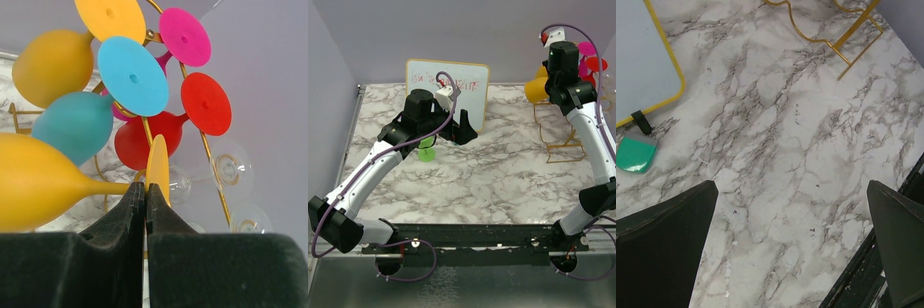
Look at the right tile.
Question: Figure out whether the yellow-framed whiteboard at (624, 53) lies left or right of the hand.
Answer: left

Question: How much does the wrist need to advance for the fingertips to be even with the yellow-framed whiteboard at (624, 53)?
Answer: 20.7cm

